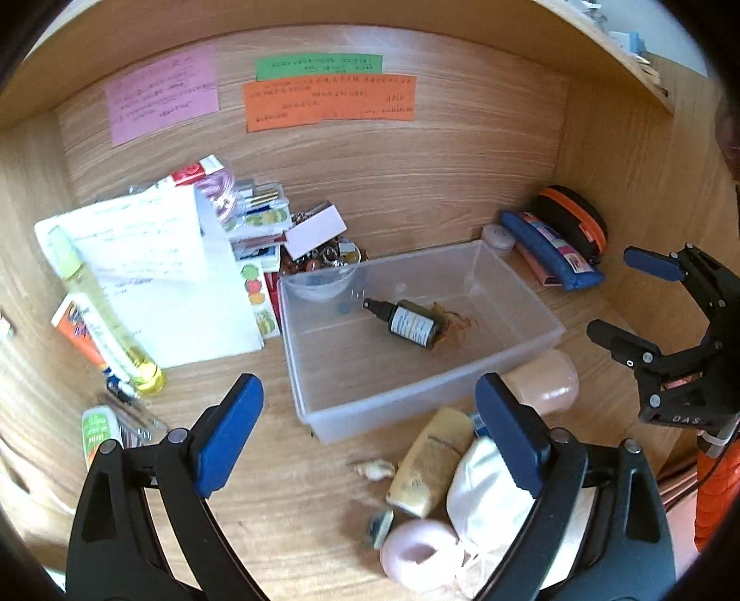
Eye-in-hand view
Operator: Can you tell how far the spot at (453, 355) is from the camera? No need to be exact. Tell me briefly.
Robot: The depth of the spot at (453, 355) is 12 inches.
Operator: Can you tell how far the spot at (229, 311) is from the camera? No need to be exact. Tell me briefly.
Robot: The depth of the spot at (229, 311) is 11 inches.
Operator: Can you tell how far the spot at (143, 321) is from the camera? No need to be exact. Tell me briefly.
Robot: The depth of the spot at (143, 321) is 9 inches.
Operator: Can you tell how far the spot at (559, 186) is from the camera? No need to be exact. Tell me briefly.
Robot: The depth of the spot at (559, 186) is 16 inches.
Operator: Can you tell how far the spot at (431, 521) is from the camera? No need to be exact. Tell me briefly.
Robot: The depth of the spot at (431, 521) is 6 inches.
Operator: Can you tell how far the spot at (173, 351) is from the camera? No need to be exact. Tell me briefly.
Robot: The depth of the spot at (173, 351) is 11 inches.
